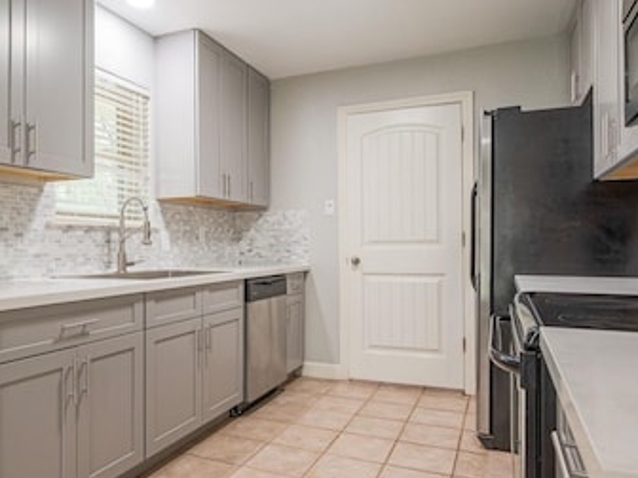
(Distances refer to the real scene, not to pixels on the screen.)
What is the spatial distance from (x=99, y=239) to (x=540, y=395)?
2268 mm

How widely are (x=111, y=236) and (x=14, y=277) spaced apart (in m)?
0.69

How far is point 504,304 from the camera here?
2727 mm

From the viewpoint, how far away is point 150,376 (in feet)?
7.46

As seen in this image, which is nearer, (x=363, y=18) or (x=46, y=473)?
(x=46, y=473)

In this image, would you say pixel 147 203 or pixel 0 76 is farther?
pixel 147 203

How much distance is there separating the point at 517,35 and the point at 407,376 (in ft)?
7.81

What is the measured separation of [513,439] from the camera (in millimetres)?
2044

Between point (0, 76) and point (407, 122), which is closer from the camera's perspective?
point (0, 76)

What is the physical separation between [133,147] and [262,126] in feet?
4.09

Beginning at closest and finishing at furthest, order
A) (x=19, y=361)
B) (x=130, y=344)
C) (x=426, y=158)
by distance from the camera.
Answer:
(x=19, y=361), (x=130, y=344), (x=426, y=158)

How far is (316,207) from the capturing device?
410cm

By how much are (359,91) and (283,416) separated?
2.31 meters

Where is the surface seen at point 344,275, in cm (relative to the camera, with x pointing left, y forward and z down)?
(-17, 404, 26)

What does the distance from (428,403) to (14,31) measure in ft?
10.1

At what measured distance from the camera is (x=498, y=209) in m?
2.70

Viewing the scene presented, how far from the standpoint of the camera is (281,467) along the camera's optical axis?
252cm

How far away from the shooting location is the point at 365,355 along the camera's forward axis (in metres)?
4.01

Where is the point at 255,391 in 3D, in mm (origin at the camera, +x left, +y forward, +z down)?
(396, 3249, 895)

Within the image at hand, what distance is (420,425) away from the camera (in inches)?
124

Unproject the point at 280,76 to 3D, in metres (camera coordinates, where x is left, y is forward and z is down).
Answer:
(0.32, 4.11, -1.29)

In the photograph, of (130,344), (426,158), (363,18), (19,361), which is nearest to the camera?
(19,361)

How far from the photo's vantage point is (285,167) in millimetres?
4170
